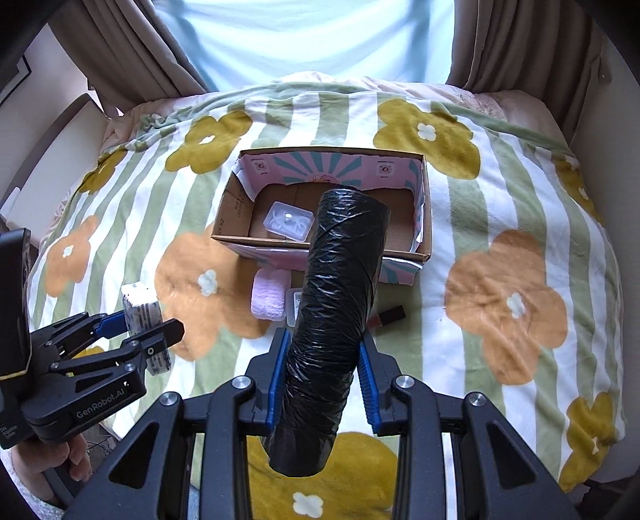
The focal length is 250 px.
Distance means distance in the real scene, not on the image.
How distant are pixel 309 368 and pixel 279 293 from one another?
26.2 cm

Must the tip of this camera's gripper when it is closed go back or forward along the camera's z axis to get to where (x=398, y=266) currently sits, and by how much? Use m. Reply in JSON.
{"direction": "forward", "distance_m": 0.206}

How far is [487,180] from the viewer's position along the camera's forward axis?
1.260 ft

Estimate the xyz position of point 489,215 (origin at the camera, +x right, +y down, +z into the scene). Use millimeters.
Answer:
(306, -105, 358)

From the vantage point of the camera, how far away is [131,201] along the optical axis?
513 mm

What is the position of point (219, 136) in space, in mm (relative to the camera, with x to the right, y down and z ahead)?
(-277, -378, 557)

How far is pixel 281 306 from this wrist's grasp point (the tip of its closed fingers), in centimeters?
23.4

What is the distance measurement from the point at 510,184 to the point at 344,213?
0.47 meters

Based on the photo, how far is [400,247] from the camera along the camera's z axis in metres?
0.39

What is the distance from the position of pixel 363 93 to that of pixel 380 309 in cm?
55.0

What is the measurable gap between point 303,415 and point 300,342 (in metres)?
0.04

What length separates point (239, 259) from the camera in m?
0.44

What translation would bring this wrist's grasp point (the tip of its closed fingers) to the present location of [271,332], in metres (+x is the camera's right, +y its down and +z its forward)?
(-0.080, 0.058, 0.250)

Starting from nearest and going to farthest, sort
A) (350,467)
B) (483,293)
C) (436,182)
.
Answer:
(350,467) < (483,293) < (436,182)

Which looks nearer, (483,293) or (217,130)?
(483,293)

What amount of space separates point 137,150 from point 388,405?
1.04 meters

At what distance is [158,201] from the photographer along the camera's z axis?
49.6cm

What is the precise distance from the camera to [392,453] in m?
0.25

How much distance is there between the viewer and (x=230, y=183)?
37.8cm

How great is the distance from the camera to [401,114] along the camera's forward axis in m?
0.47

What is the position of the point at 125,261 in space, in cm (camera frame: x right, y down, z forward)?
(-46.1, -2.8, 44.7)

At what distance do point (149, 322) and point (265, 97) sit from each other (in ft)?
2.18

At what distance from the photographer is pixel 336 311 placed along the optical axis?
10.7 centimetres

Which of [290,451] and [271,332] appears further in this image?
[271,332]

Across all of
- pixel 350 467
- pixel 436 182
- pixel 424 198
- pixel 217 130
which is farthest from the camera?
pixel 217 130

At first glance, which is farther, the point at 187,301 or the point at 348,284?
the point at 187,301

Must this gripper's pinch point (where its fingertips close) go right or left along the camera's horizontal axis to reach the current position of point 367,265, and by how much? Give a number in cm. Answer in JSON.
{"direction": "right", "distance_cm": 2.0}
